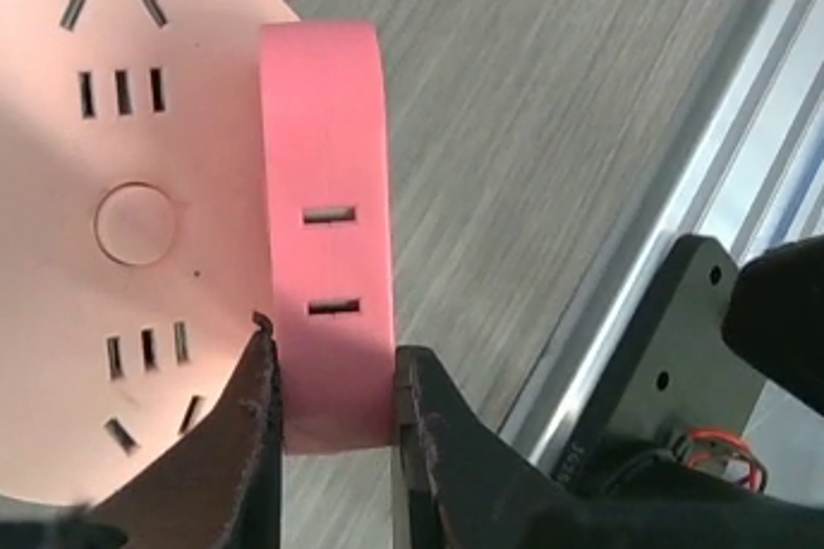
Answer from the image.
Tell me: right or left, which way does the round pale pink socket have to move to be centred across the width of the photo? right
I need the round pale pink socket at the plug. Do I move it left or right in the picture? right
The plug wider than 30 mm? no
